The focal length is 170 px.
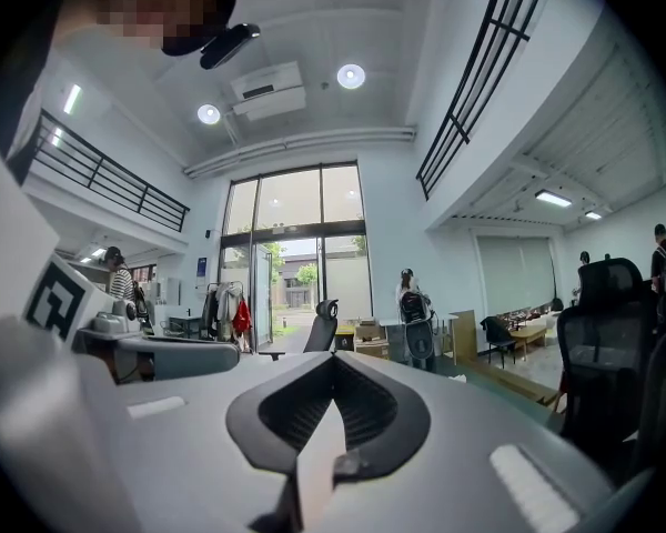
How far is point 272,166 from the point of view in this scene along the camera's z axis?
12.055 feet

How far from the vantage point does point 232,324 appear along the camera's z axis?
2685 mm

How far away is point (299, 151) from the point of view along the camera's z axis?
346.5cm

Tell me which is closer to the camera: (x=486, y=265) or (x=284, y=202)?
(x=486, y=265)

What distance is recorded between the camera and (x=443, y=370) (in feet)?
6.020

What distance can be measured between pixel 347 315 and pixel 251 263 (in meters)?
2.283

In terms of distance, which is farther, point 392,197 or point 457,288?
point 392,197

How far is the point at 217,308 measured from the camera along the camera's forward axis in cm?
290.0

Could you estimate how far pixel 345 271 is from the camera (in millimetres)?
3289

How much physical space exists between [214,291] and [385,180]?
4202mm

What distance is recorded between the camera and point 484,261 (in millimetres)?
2654

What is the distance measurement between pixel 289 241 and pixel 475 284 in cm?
393.4

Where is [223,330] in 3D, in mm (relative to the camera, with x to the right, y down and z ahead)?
(-2394, 1392, 3137)

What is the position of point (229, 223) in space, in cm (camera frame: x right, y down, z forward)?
(-258.0, -107.2, 370.7)

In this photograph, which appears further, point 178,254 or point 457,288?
point 178,254

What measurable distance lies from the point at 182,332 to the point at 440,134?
19.598ft

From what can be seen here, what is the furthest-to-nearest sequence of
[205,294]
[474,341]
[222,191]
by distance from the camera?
[222,191], [205,294], [474,341]

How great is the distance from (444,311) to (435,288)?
45.4 centimetres

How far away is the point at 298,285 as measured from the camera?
11.635ft

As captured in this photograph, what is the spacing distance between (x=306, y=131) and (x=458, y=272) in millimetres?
4501

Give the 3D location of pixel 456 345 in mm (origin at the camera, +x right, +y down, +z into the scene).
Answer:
(2198, 1403, 2392)

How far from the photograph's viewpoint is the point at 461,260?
8.925 feet

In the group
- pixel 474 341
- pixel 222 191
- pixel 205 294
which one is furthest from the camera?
pixel 222 191
